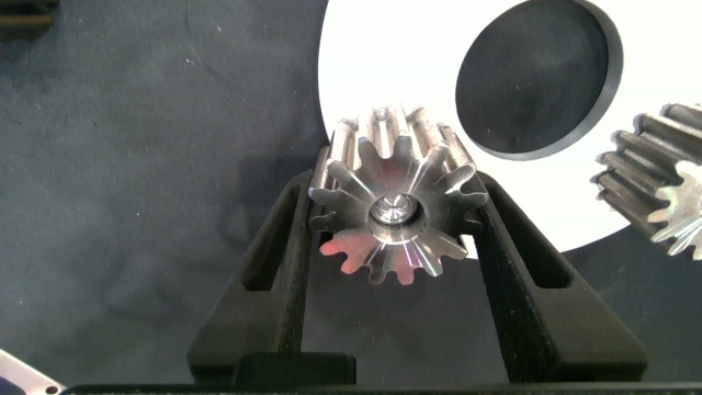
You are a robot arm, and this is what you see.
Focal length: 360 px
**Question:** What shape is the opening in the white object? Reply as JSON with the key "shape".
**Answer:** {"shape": "round"}

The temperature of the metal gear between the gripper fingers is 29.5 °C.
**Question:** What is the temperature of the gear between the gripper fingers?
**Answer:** The gear's temperature is 29.5 °C.

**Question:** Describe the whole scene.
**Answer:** Two black gripper fingers sit on either side of a toothed metal part in the middle of the view. Behind it, a flat white piece with a hole lies on a dark surface, and a second toothed metal part is partly visible at the right edge.

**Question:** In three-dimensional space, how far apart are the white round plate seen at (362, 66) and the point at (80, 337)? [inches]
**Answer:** 8.1

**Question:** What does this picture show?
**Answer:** A black gripper holds a shiny metal gear above a dark surface, with a white disc and another gear nearby.

